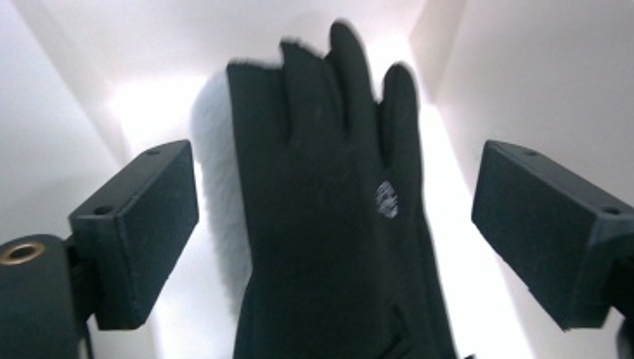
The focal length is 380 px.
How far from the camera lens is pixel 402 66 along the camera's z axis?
0.261m

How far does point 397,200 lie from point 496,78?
3.36 inches

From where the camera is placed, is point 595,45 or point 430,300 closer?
point 595,45

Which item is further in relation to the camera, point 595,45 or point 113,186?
point 595,45

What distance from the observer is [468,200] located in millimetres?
244

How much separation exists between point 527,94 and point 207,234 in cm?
18.9

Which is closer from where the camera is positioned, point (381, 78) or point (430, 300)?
point (430, 300)

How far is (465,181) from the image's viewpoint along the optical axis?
0.245 metres

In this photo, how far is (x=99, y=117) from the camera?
218mm

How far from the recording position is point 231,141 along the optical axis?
24.1 cm

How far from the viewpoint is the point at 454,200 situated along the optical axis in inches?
9.59

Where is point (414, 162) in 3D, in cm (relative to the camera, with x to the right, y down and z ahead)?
(6.1, -1.1, 23.7)

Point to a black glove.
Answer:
(335, 222)

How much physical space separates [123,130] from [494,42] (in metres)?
0.223

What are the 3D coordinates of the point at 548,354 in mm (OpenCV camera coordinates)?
(130, 99, 215)

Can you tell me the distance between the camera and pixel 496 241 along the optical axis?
98 mm

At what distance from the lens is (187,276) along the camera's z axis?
21.6 centimetres

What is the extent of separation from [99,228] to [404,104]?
0.697 feet
